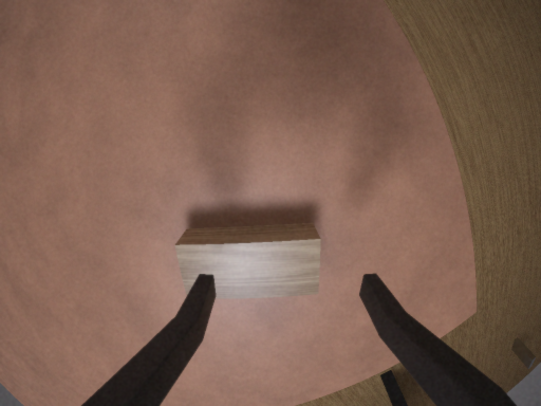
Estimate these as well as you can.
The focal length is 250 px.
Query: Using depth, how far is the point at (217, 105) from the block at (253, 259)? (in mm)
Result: around 87 mm
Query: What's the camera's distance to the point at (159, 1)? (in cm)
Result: around 11.0 cm
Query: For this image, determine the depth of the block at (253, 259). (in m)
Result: around 0.133 m
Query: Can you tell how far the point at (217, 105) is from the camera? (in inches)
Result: around 5.2 in
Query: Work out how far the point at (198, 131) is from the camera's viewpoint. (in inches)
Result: around 5.3 in
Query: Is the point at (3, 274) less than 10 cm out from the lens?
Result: no
